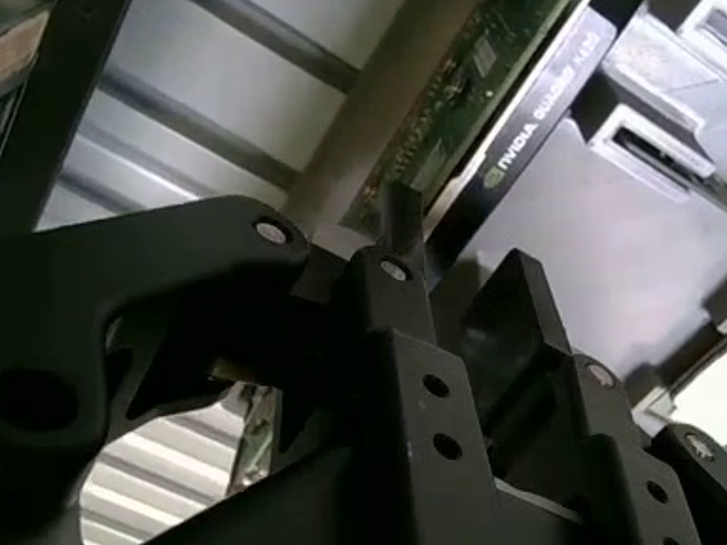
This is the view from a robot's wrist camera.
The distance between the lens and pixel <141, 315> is 3 inches.
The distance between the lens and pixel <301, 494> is 3 inches.
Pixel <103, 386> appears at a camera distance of 3 inches.
